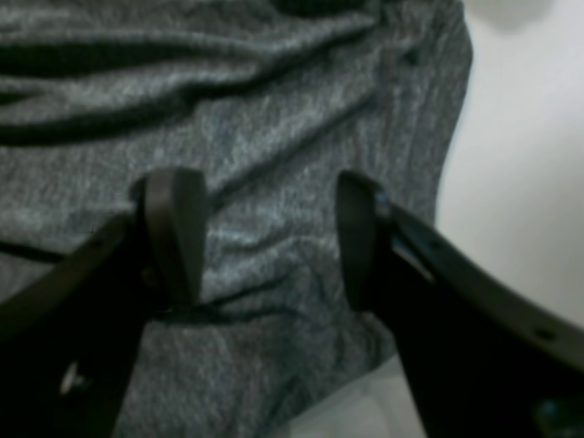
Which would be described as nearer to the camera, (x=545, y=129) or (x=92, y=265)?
(x=92, y=265)

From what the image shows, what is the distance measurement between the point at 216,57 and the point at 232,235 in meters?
0.10

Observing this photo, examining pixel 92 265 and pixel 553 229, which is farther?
pixel 553 229

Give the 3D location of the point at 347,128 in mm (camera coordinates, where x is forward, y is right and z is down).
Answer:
(183, 29, -49)

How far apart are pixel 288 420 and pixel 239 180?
10.8 cm

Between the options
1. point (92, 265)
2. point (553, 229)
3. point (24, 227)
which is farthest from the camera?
point (553, 229)

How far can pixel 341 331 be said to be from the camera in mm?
150

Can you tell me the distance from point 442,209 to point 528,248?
50mm

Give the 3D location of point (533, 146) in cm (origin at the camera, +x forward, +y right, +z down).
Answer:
(19.2, 13.3, -4.0)

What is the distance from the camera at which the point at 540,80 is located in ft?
0.65

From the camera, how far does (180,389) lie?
136 millimetres

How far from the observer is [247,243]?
15.0 centimetres

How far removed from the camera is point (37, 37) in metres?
0.16

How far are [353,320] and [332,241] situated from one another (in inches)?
1.44

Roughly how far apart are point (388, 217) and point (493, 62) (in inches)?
6.62

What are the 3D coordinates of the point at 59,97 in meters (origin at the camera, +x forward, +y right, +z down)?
(0.162, -0.119, -0.062)

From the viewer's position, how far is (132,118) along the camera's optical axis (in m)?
0.16

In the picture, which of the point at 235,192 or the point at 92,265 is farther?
the point at 235,192

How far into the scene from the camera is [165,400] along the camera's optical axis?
0.14m

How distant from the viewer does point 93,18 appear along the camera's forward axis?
170 mm

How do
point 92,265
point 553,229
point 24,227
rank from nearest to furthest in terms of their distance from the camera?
point 92,265, point 24,227, point 553,229

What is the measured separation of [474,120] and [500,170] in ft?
0.10

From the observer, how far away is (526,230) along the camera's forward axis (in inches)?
7.30
